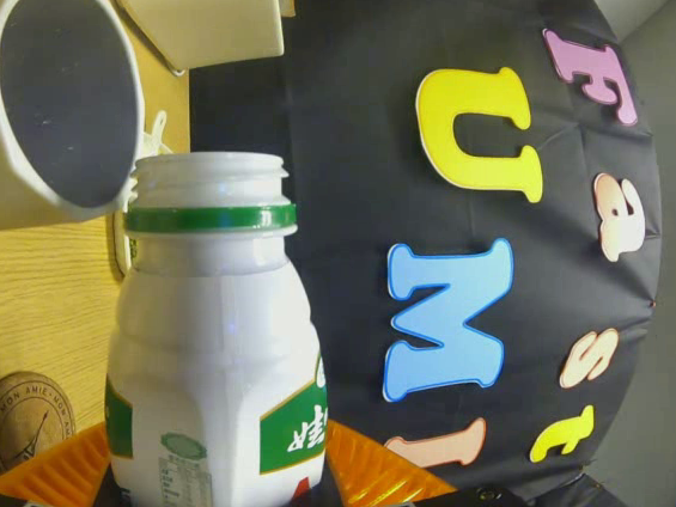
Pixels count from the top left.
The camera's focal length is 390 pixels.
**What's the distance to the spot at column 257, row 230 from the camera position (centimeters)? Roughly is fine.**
8 centimeters

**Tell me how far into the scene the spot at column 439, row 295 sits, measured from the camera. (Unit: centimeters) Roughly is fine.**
80 centimeters

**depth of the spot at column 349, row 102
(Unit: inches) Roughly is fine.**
29 inches

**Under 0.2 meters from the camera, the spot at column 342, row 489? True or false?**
true

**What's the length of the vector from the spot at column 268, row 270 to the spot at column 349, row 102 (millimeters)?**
748 millimeters

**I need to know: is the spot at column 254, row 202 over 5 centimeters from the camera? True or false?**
true

